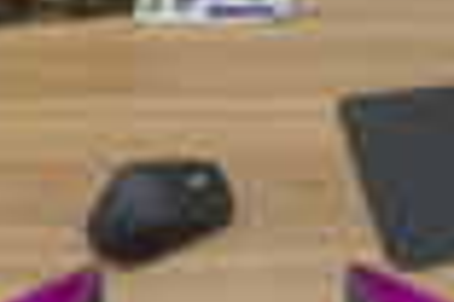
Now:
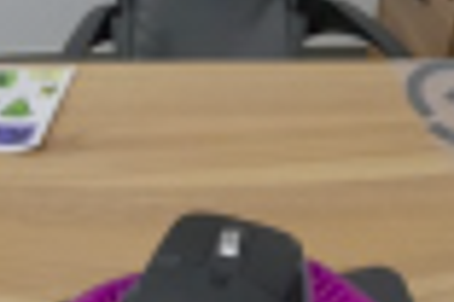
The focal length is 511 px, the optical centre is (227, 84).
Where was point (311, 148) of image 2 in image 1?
out of view
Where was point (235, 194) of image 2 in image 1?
[431, 40]
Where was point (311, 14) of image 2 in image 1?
out of view
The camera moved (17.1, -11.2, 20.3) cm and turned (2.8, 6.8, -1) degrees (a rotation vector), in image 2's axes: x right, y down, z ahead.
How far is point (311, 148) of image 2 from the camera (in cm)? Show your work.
In image 1: out of view, so can't triangulate
Depth by eye ≈ 46.5 cm
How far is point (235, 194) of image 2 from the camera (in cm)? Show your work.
In image 1: (431, 40)
Lens distortion: too large to triangulate
Depth by eye ≈ 41.3 cm
